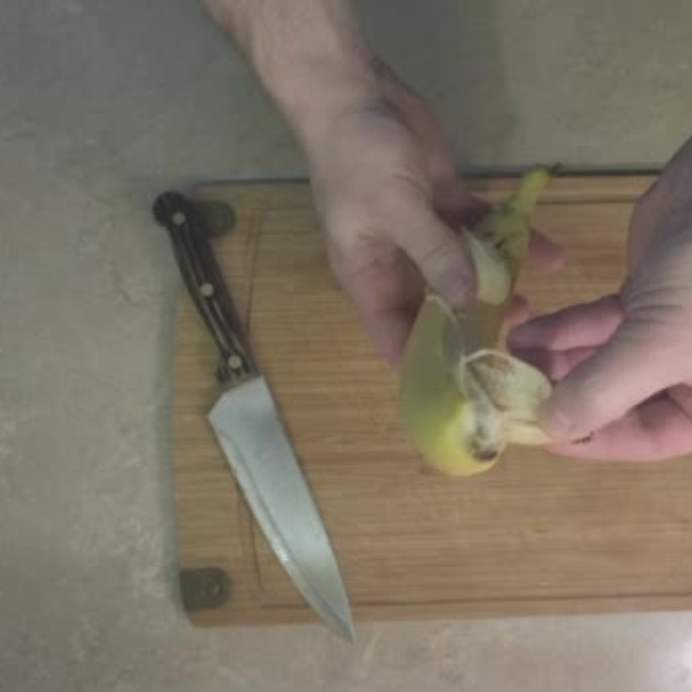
From the viewpoint of this photo, the peeled fruit is 543 mm away.
The estimated width of the kitchen knife is 43 mm.
In the real world, the longest dimension of the peeled fruit is about 164 mm.
